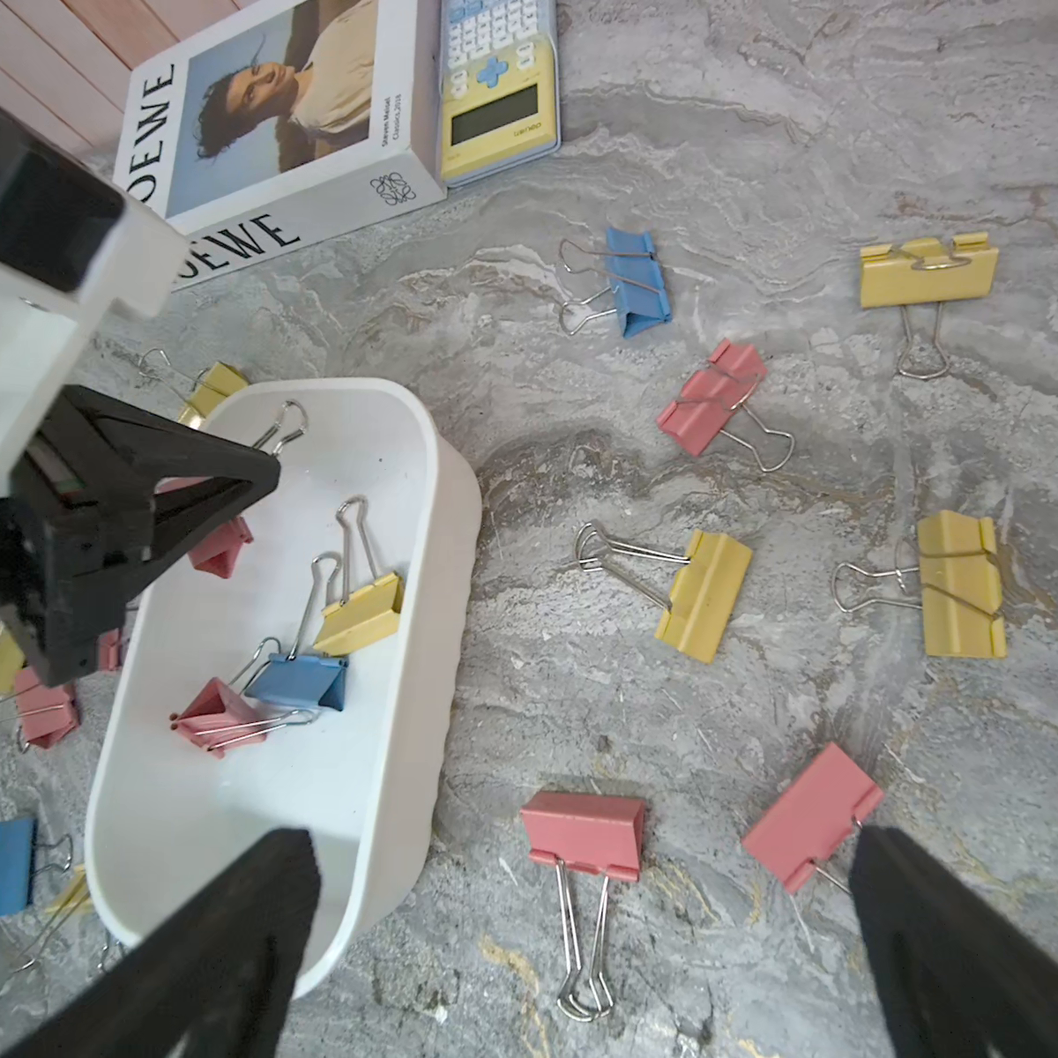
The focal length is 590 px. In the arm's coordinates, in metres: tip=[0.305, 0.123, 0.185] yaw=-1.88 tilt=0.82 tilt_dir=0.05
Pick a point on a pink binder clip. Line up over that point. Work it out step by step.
Pink binder clip: pixel (216, 713)
Where the gripper would land: (733, 769)
Error right in the image ≈ -0.248 m
Error up in the image ≈ 0.018 m
Image right, in the arm's axes = (cos(yaw), sin(yaw)) = (cos(-1.88), sin(-1.88)) = (-0.304, -0.953)
Image up, in the arm's axes = (-sin(yaw), cos(yaw)) = (0.953, -0.304)
Move = error right × image right + error up × image up = -0.248 × (-0.304, -0.953) + 0.018 × (0.953, -0.304) = (0.093, 0.231) m
Target = tip + move = (0.305, 0.123) + (0.093, 0.231) = (0.398, 0.354) m
Distance to move = √(0.093² + 0.231²) = 0.249 m
Already lined up (within 0.02 m)? 0.249 ≥ 0.02, so no
